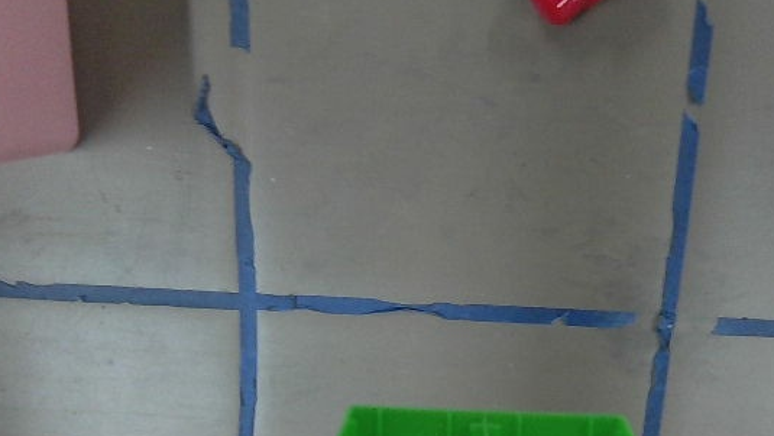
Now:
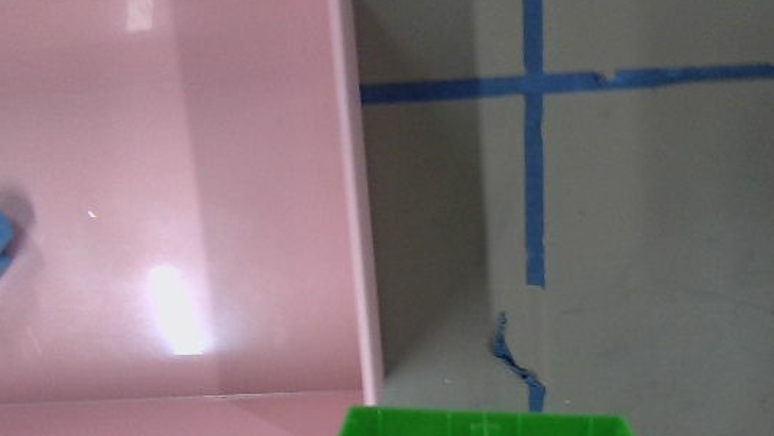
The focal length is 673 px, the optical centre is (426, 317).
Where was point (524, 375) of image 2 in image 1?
[228, 147]
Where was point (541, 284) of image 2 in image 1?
[246, 47]
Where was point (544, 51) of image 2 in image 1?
out of view
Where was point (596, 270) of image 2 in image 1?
[303, 36]
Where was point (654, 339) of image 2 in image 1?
[362, 118]
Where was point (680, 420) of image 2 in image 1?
[388, 209]
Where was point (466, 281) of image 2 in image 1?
[167, 38]
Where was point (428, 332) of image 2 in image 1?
[128, 92]
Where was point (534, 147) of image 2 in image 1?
out of view
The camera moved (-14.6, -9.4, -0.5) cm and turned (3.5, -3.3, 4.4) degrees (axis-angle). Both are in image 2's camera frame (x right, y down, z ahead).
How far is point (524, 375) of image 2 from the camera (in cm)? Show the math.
In image 1: (228, 147)
Lens distortion: small
Without the rotation = (228, 147) rotated by (-3.5, 3.3, -4.4) degrees = (261, 206)
Shift in x = 261 − 524 = -263 px
Pixels from centre = 261 − 426 = -165 px
Depth = (focal length × move right − pixels from centre × move ahead) ÷ shift = (673 × (-14.6) − (-165) × (-0.5)) ÷ (-263) = (-9825.8 − 82.5) ÷ (-263) = -9908.3 ÷ (-263) = 37.7 cm
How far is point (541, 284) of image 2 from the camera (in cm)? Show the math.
In image 1: (246, 47)
Lens distortion: small
Without the rotation = (246, 47) rotated by (-3.5, 3.3, -4.4) degrees = (272, 110)
Shift in x = 272 − 541 = -269 px
Pixels from centre = 272 − 426 = -154 px
Depth = (focal length × move right − pixels from centre × move ahead) ÷ shift = (673 × (-14.6) − (-154) × (-0.5)) ÷ (-269) = (-9825.8 − 77) ÷ (-269) = -9902.8 ÷ (-269) = 36.8 cm
